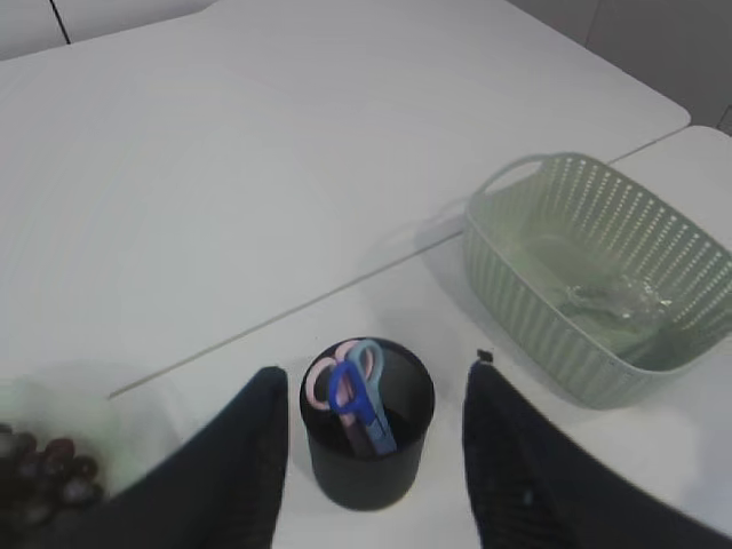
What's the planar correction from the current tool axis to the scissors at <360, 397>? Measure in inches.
Left by 0.3 in; down by 5.3 in.
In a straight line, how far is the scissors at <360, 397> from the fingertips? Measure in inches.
Approximately 9.2 in.
